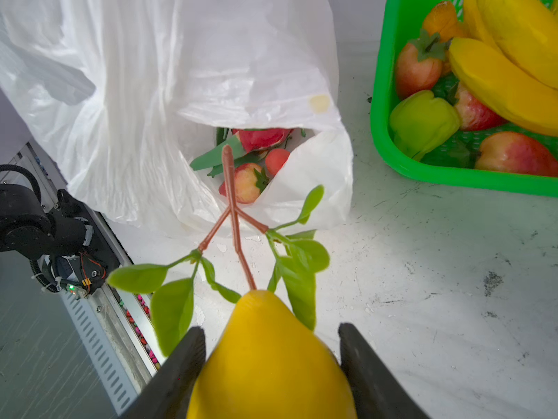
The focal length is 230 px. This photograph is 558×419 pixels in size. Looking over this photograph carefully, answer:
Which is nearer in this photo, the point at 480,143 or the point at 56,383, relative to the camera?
the point at 480,143

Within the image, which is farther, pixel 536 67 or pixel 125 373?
pixel 125 373

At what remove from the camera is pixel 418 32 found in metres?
0.32

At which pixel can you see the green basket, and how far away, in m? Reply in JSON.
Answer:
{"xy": [481, 177], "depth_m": 0.217}

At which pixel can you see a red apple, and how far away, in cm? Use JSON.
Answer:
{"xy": [246, 177], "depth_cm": 32.2}

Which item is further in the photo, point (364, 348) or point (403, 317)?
point (403, 317)

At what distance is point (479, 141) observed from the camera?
0.29 m

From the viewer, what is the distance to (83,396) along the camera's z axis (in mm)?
353

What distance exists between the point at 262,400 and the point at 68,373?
49.1cm

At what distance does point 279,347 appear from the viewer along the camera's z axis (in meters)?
0.07

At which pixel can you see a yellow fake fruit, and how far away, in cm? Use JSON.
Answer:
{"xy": [271, 362], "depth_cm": 7.1}

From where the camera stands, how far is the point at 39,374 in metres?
0.38

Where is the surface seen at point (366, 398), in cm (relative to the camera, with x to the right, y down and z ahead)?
(2.6, 5.2, 7.2)

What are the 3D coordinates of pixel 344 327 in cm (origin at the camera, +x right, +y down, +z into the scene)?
(2.5, 4.2, 9.2)

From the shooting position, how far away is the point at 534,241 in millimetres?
281

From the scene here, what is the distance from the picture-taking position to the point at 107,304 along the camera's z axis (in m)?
0.38

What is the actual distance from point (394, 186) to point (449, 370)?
206 millimetres

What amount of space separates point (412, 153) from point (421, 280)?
146 mm

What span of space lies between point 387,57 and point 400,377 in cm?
34.2

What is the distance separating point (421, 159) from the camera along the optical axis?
30.9 centimetres
